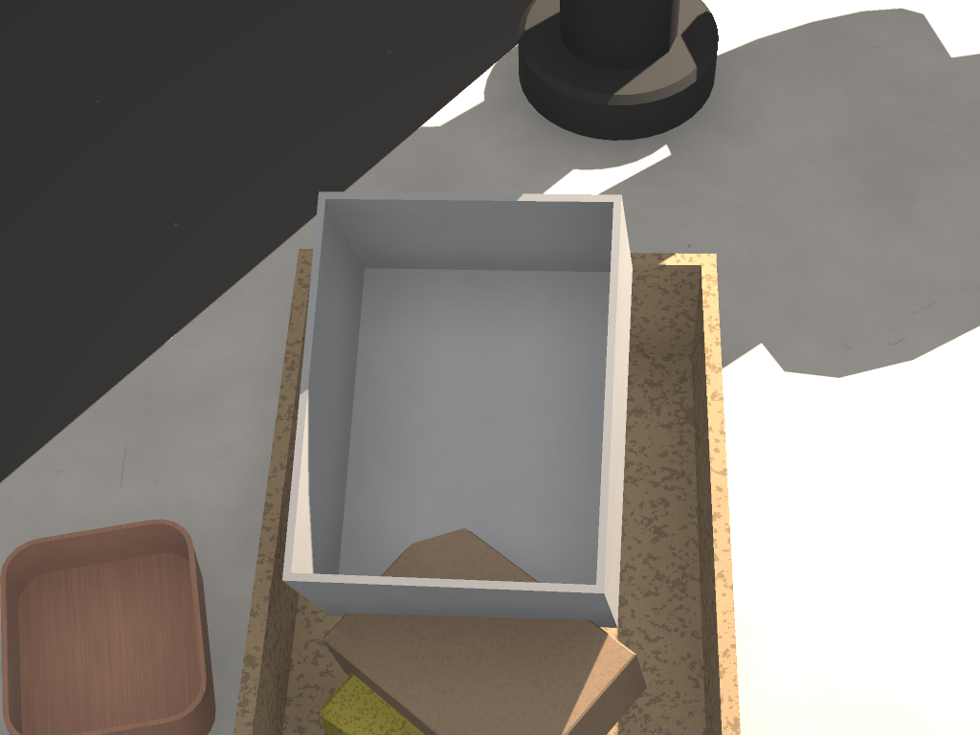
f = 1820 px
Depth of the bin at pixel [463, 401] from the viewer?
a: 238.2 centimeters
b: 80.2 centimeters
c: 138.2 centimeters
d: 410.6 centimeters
b: 80.2 centimeters
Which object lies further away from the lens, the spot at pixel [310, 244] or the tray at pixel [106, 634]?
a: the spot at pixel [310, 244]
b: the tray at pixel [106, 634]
a: the spot at pixel [310, 244]
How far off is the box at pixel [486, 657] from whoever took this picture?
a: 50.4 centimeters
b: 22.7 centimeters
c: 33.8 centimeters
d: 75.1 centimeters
d: 75.1 centimeters
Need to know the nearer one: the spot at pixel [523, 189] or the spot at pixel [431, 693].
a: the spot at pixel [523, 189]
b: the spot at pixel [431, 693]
b: the spot at pixel [431, 693]
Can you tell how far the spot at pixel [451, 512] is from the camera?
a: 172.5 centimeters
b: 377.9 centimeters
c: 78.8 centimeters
c: 78.8 centimeters
